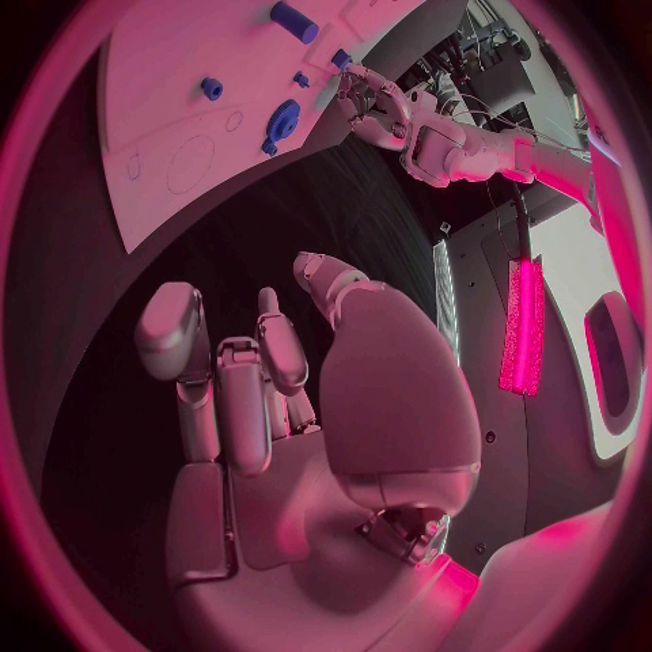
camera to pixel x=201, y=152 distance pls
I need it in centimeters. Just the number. 14.2
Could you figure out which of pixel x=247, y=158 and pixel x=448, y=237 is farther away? pixel x=448, y=237
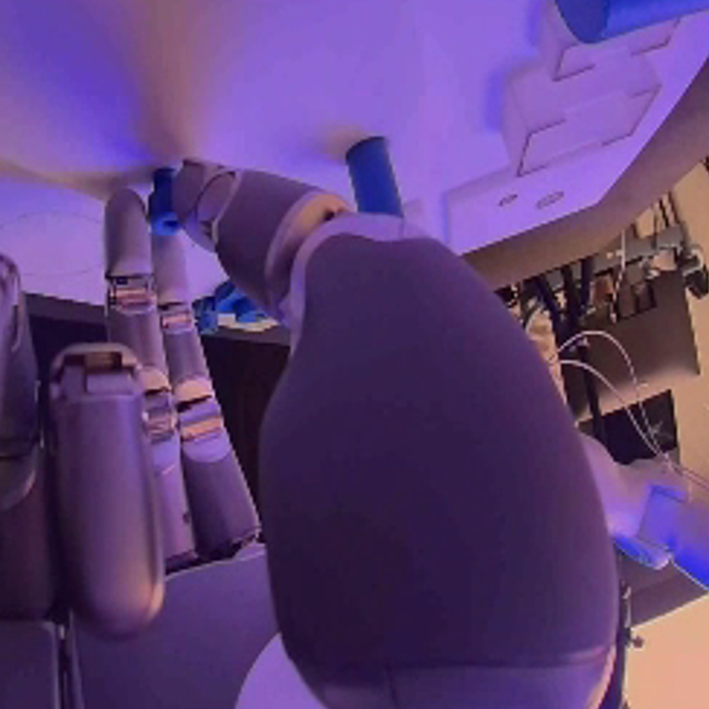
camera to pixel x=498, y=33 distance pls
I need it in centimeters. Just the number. 11.4
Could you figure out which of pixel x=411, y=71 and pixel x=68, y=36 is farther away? pixel x=411, y=71
